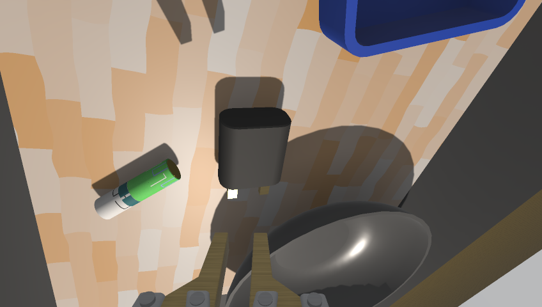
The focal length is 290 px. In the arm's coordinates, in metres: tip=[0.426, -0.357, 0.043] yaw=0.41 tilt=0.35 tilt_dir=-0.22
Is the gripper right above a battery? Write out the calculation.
Battery: at (137, 189)
Where the gripper would land: (215, 140)
Gap right in the picture ≈ -0.048 m
Gap up in the picture ≈ -0.016 m
Picture right, in the arm's axes = (cos(yaw), sin(yaw)) = (cos(0.41), sin(0.41)) = (0.917, 0.399)
Picture up, in the arm's axes = (-sin(yaw), cos(yaw)) = (-0.399, 0.917)
Move = gap right × picture right + gap up × picture up = -0.048 × (0.917, 0.399) + (-0.016) × (-0.399, 0.917) = (-0.038, -0.034) m
New position = tip + move = (0.426, -0.357) + (-0.038, -0.034) = (0.388, -0.391) m
Length of the move = √((-0.038)² + (-0.034)²) = 0.051 m
Lined up (within 0.02 m)? 0.051 ≥ 0.02, so no
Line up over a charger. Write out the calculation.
Charger: at (252, 148)
Where the gripper would land: (215, 140)
Gap right in the picture ≈ 0.018 m
Gap up in the picture ≈ 0.008 m (measured parallel to the ground, though from here the point appears below the landing spot)
Picture right, in the arm's axes = (cos(yaw), sin(yaw)) = (cos(0.41), sin(0.41)) = (0.917, 0.399)
Picture up, in the arm's axes = (-sin(yaw), cos(yaw)) = (-0.399, 0.917)
Move = gap right × picture right + gap up × picture up = 0.018 × (0.917, 0.399) + 0.008 × (-0.399, 0.917) = (0.013, 0.015) m
New position = tip + move = (0.426, -0.357) + (0.013, 0.015) = (0.439, -0.342) m
Length of the move = √(0.013² + 0.015²) = 0.01985 m
Already lined up (within 0.02 m)? 0.01985 < 0.02, so yes
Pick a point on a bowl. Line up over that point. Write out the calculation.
Bowl: at (342, 254)
Where the gripper would land: (215, 140)
Gap right in the picture ≈ 0.114 m
Gap up in the picture ≈ -0.161 m
Picture right, in the arm's axes = (cos(yaw), sin(yaw)) = (cos(0.41), sin(0.41)) = (0.917, 0.399)
Picture up, in the arm's axes = (-sin(yaw), cos(yaw)) = (-0.399, 0.917)
Move = gap right × picture right + gap up × picture up = 0.114 × (0.917, 0.399) + (-0.161) × (-0.399, 0.917) = (0.169, -0.102) m
New position = tip + move = (0.426, -0.357) + (0.169, -0.102) = (0.595, -0.459) m
Length of the move = √(0.169² + (-0.102)²) = 0.197 m
Already lined up (within 0.02 m)? 0.197 ≥ 0.02, so no
